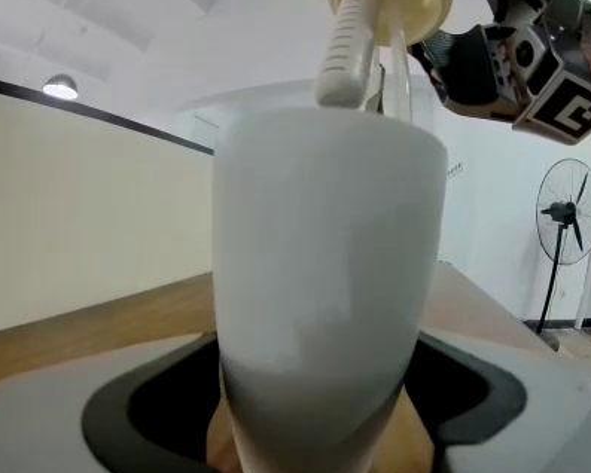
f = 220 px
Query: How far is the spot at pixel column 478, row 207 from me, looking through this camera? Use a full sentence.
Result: From where the picture was taken, the spot at pixel column 478, row 207 is about 1581 mm away.
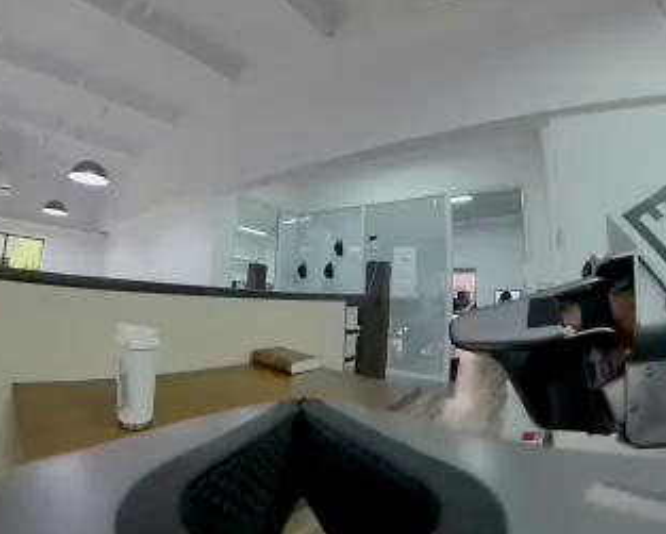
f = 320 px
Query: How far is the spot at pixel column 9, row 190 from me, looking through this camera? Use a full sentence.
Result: From where the picture was taken, the spot at pixel column 9, row 190 is about 3825 mm away.
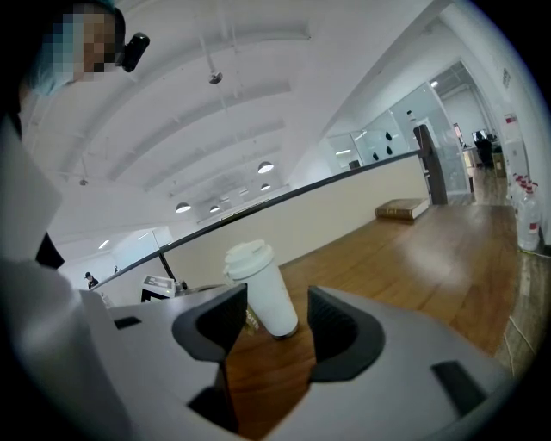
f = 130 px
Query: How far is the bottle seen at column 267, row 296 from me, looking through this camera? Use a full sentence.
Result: From where the picture was taken, the bottle seen at column 267, row 296 is about 184 mm away.
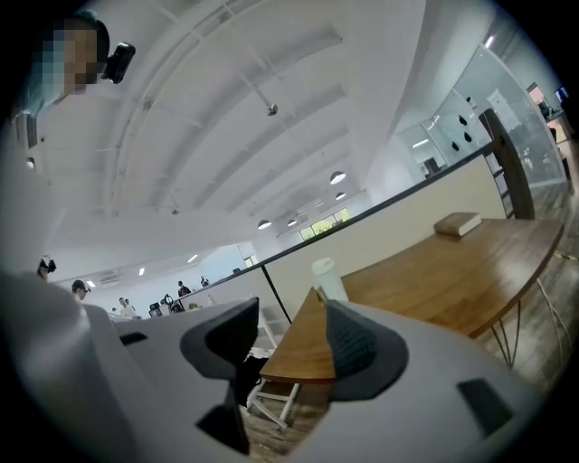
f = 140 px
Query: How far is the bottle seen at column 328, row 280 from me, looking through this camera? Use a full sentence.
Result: From where the picture was taken, the bottle seen at column 328, row 280 is about 426 mm away.
